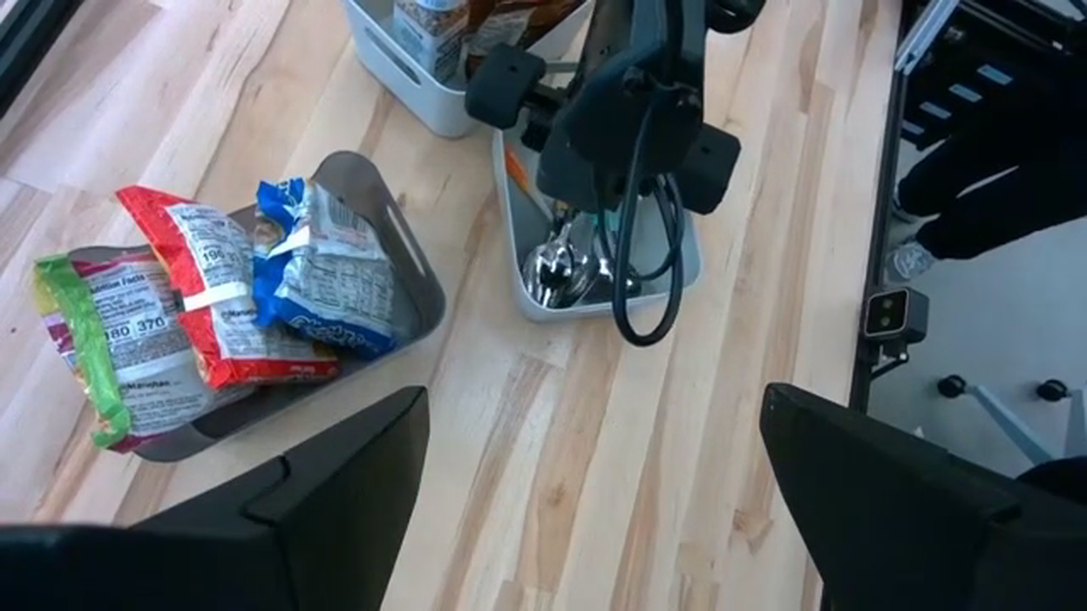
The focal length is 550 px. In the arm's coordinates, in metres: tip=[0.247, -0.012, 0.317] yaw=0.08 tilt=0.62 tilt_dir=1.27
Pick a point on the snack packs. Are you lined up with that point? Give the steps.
Snack packs: pixel (202, 306)
Spot straight below the gripper: (455, 427)
Offset right in the image ≈ -0.144 m
Offset up in the image ≈ 0.061 m
Image right, in the arm's axes = (cos(yaw), sin(yaw)) = (cos(0.08), sin(0.08)) = (0.997, 0.080)
Image up, in the arm's axes = (-sin(yaw), cos(yaw)) = (-0.080, 0.997)
Move = offset right × image right + offset up × image up = -0.144 × (0.997, 0.080) + 0.061 × (-0.080, 0.997) = (-0.148, 0.049) m
New position = tip + move = (0.247, -0.012) + (-0.148, 0.049) = (0.099, 0.037) m
Distance to move = √((-0.148)² + 0.049²) = 0.156 m
Lined up (within 0.02 m)? 0.156 ≥ 0.02, so no
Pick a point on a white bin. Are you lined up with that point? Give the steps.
White bin: pixel (425, 85)
Spot straight below the gripper: (455, 427)
Offset right in the image ≈ -0.035 m
Offset up in the image ≈ 0.250 m
Image right, in the arm's axes = (cos(yaw), sin(yaw)) = (cos(0.08), sin(0.08)) = (0.997, 0.080)
Image up, in the arm's axes = (-sin(yaw), cos(yaw)) = (-0.080, 0.997)
Move = offset right × image right + offset up × image up = -0.035 × (0.997, 0.080) + 0.250 × (-0.080, 0.997) = (-0.055, 0.246) m
New position = tip + move = (0.247, -0.012) + (-0.055, 0.246) = (0.192, 0.234) m
Distance to move = √((-0.055)² + 0.246²) = 0.252 m
Lined up (within 0.02 m)? 0.252 ≥ 0.02, so no
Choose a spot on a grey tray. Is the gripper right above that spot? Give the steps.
Grey tray: pixel (399, 255)
Spot straight below the gripper: (455, 427)
Offset right in the image ≈ -0.047 m
Offset up in the image ≈ 0.124 m
Image right, in the arm's axes = (cos(yaw), sin(yaw)) = (cos(0.08), sin(0.08)) = (0.997, 0.080)
Image up, in the arm's axes = (-sin(yaw), cos(yaw)) = (-0.080, 0.997)
Move = offset right × image right + offset up × image up = -0.047 × (0.997, 0.080) + 0.124 × (-0.080, 0.997) = (-0.057, 0.120) m
New position = tip + move = (0.247, -0.012) + (-0.057, 0.120) = (0.190, 0.108) m
Distance to move = √((-0.057)² + 0.120²) = 0.133 m
Lined up (within 0.02 m)? 0.133 ≥ 0.02, so no
